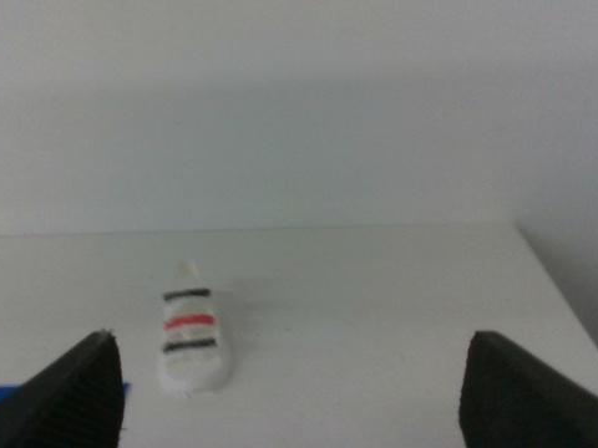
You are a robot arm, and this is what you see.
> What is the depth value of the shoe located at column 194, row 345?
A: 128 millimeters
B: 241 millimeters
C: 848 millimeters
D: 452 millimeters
D
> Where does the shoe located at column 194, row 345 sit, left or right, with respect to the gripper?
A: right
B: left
B
